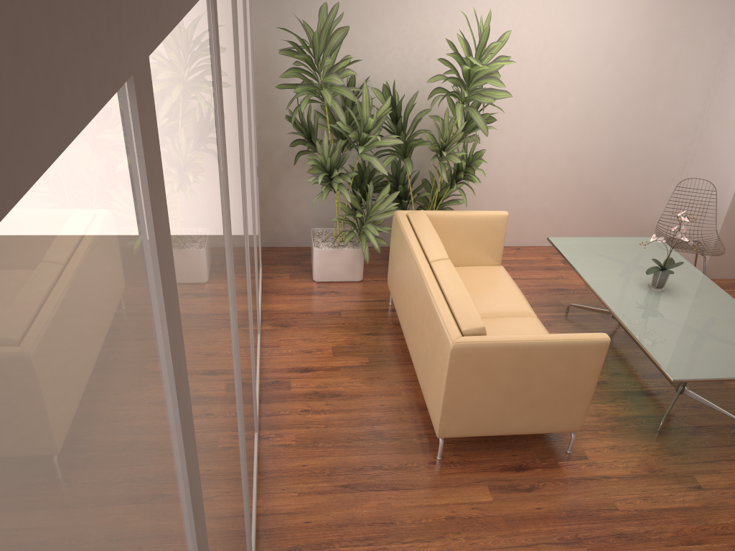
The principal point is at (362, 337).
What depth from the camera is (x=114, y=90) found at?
0.54 metres

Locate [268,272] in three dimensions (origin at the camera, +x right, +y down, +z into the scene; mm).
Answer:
(-812, -555, 5432)

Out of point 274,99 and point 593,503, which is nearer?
point 593,503

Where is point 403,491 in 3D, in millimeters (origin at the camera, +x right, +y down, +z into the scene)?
(218, 826, 3396)

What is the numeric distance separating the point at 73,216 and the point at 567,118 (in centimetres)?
575

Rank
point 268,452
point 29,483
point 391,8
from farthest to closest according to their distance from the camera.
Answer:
1. point 391,8
2. point 268,452
3. point 29,483

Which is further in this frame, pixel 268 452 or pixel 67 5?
pixel 268 452

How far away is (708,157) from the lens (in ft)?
18.5

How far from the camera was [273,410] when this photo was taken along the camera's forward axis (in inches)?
154

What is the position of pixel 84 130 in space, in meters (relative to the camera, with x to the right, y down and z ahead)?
(-0.21, -0.16, 0.48)

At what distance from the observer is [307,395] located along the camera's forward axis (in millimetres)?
4037

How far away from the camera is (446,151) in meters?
4.69

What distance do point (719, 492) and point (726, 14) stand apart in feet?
13.2

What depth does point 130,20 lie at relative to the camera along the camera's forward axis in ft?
2.01

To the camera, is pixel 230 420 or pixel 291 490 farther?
pixel 291 490

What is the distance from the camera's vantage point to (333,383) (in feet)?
13.6

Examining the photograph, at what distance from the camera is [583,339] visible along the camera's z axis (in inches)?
129

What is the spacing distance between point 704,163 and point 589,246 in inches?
70.1

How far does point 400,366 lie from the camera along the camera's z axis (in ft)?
14.3

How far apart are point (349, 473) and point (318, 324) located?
1.55 meters

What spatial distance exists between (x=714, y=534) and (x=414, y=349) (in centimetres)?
191

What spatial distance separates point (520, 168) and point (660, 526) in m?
3.50

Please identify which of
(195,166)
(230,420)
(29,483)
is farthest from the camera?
(230,420)
